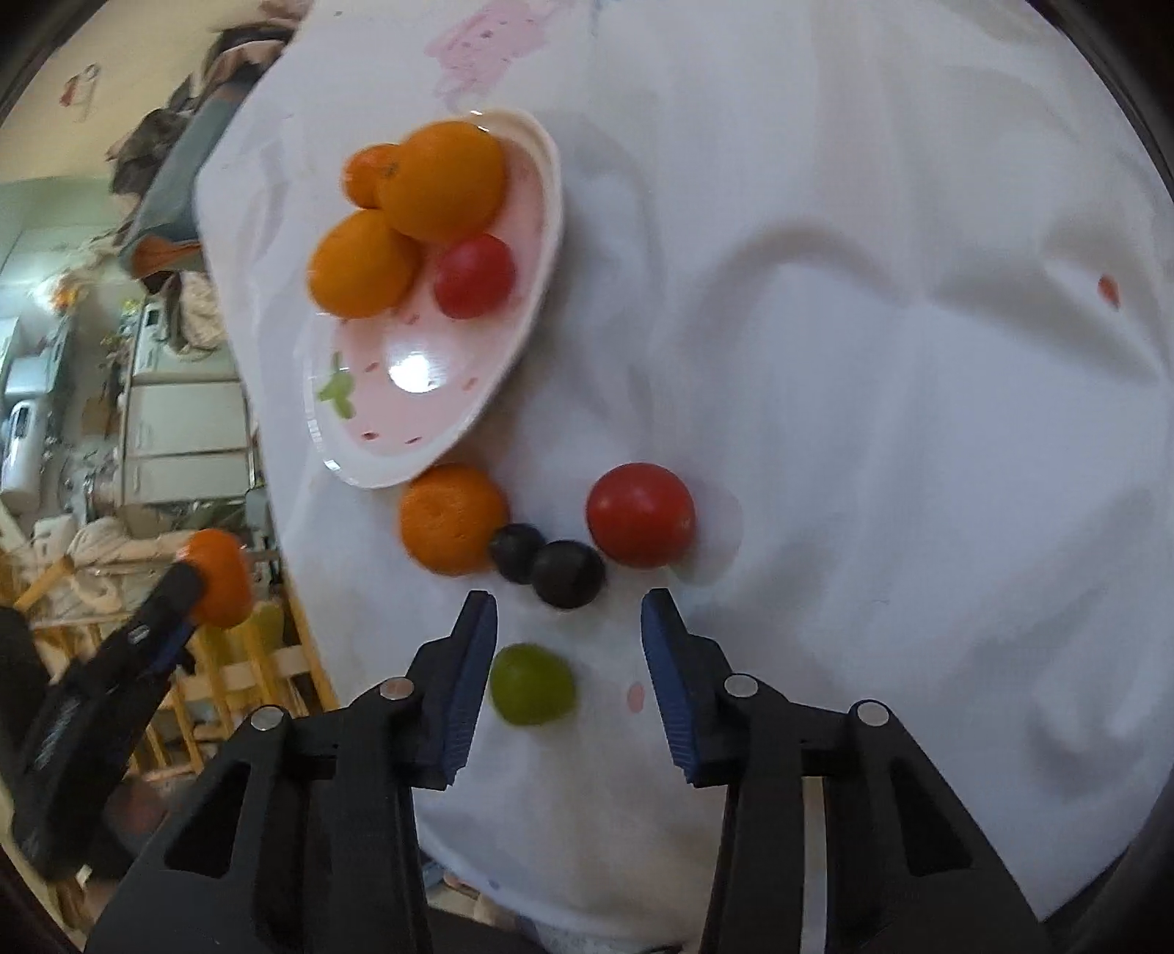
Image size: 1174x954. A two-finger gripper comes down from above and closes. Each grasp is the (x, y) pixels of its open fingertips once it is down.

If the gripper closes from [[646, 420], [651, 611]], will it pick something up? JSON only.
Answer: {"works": true}

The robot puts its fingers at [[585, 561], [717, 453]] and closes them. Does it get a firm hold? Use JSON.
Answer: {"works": false, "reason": "blocked"}

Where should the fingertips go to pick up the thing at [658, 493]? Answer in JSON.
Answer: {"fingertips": [[645, 603], [647, 427]]}

